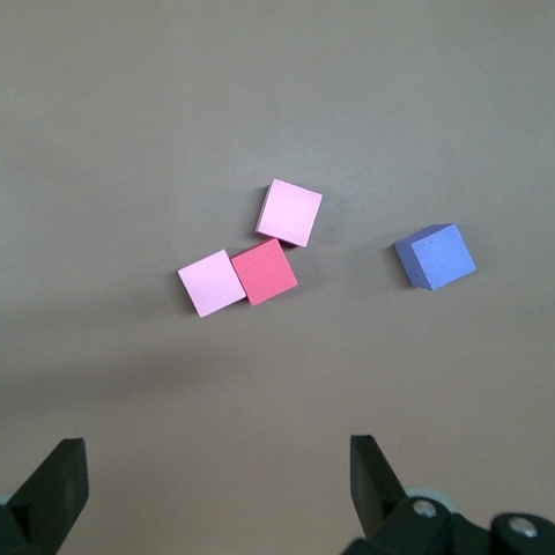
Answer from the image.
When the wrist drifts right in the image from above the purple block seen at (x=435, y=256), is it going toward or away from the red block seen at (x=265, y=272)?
away from
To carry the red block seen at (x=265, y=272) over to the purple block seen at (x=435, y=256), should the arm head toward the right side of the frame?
yes
